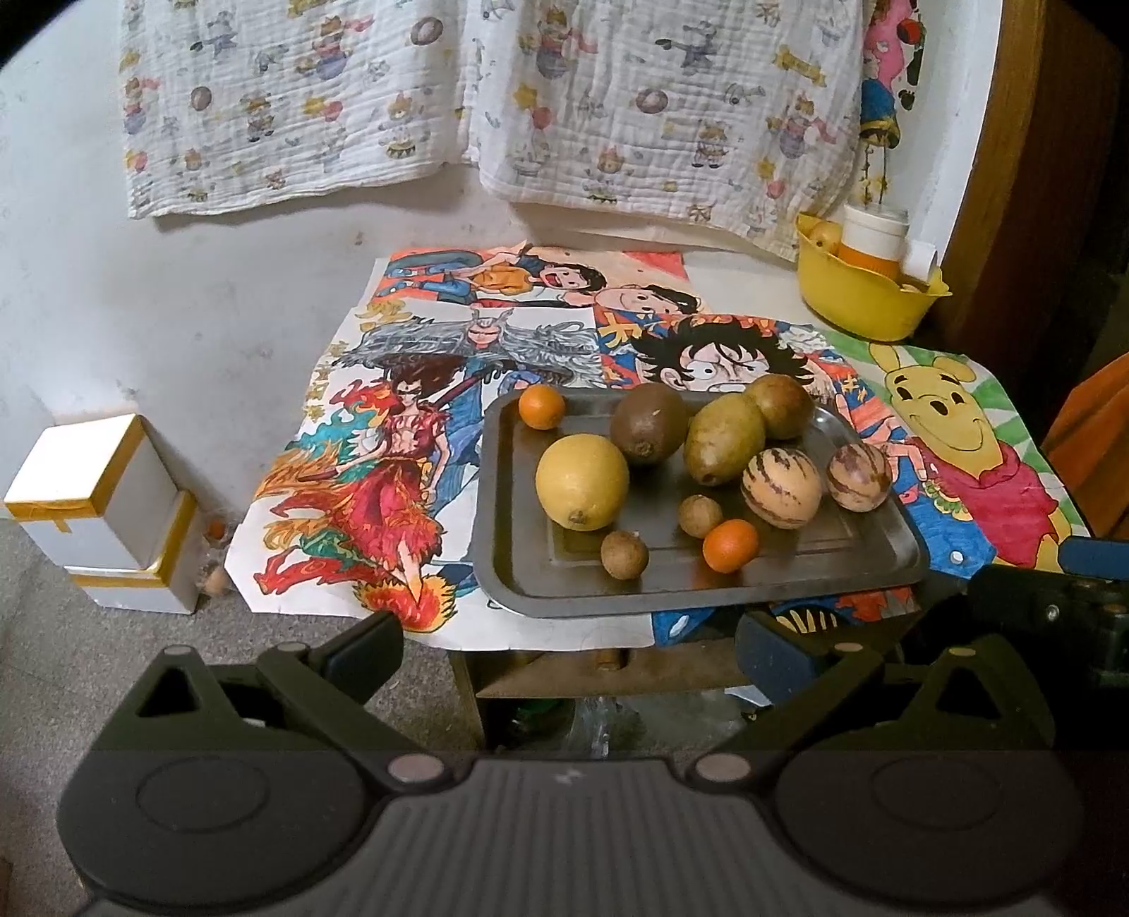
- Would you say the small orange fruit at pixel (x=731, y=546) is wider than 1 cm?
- yes
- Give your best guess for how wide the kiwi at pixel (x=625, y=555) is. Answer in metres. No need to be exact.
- Approximately 0.03 m.
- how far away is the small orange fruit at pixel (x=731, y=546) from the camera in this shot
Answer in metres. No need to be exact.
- Approximately 0.29 m.
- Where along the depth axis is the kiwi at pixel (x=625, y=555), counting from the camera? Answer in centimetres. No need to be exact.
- 29 cm or so.
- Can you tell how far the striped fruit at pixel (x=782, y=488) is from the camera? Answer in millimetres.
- Its depth is about 306 mm.
